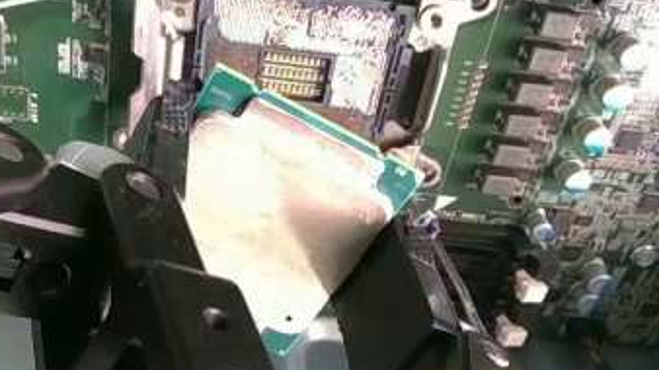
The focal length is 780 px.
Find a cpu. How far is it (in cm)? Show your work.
Location: (287, 211)
Opposite edges: (190, 133), (354, 265)
Size in pixels = sqrt((354 - 190)^2 + (265 - 133)^2) = 211 px
Actual size: about 4.0 cm
Distance from the camera = focal length * actual size / size in pixels = 780 * 4.0 / 211 = 14.8 cm
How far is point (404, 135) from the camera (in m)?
0.234
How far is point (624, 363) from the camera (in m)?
0.280
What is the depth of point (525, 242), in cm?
25.2
